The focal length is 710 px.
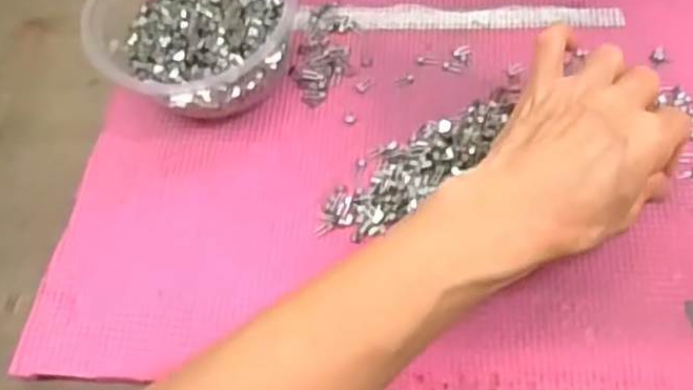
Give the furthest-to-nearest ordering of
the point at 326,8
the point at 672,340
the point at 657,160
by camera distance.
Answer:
the point at 326,8
the point at 672,340
the point at 657,160

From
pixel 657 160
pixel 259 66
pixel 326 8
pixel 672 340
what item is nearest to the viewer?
pixel 657 160

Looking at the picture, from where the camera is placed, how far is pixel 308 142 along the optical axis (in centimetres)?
42.8

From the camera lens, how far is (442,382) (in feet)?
1.167

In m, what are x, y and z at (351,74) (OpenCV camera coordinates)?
(0.004, -0.075, 0.441)

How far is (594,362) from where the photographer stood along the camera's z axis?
1.126ft

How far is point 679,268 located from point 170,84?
294 mm

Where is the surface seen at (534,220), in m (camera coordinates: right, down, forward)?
(0.078, 0.011, 0.291)

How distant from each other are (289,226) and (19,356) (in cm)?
14.6

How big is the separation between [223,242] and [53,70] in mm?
178

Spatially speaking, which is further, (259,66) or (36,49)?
(36,49)

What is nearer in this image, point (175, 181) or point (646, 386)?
point (646, 386)

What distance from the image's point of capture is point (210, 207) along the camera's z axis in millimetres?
422

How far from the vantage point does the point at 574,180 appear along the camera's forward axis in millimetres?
294

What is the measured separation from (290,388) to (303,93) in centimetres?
20.9

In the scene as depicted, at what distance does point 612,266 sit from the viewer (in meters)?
0.358

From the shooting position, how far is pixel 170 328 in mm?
391

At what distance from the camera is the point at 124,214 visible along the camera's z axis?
0.429 meters

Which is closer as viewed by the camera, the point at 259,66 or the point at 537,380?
the point at 537,380

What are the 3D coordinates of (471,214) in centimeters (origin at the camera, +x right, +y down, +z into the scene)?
(5.2, 0.8, 29.2)

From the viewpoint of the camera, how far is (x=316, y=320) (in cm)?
29.0

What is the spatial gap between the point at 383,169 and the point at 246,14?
4.70 inches

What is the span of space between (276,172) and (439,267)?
161 mm
